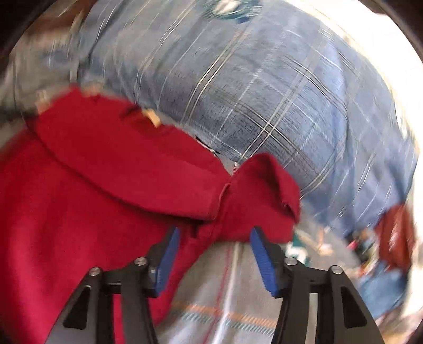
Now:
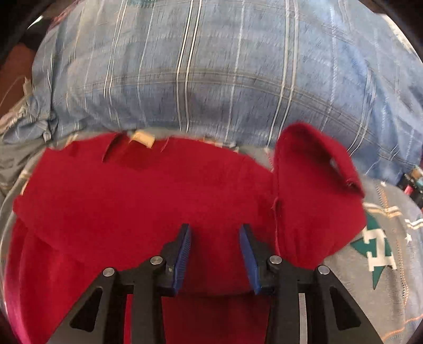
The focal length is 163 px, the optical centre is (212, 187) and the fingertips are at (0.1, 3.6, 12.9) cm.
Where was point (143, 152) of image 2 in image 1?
[149, 127]
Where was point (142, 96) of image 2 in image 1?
[165, 87]
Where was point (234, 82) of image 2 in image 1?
[234, 107]
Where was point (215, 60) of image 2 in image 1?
[229, 85]
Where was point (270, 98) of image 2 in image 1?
[255, 128]
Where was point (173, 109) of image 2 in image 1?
[182, 107]
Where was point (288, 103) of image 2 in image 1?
[266, 137]
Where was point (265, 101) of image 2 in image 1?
[250, 129]
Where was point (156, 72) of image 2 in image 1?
[184, 74]
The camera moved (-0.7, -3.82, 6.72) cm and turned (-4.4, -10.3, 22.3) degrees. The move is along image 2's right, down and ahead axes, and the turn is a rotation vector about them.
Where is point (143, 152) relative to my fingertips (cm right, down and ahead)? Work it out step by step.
In image 1: (149, 127)
Lens distortion: too large to triangulate
Depth ≈ 20.2 cm
Right of the camera ≈ -9.3 cm
Down from the camera ≈ -4.7 cm
From the fingertips = (right, down, depth) − fingertips = (-9.3, -4.7, 20.2) − (0.1, 3.6, 12.9) = (-9.4, -8.3, 7.3) cm
If I closed now, would that point be between the fingertips? no
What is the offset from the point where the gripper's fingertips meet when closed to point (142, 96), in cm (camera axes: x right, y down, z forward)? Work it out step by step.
In image 1: (165, 87)
Lens distortion: too large to triangulate
Depth ≈ 22.7 cm
Right of the camera ≈ -11.9 cm
Down from the camera ≈ -15.4 cm
From the fingertips = (right, down, depth) − fingertips = (-11.9, -15.4, 22.7) − (0.1, 3.6, 12.9) = (-12.0, -19.0, 9.8) cm
If I closed now, would that point be between the fingertips? no
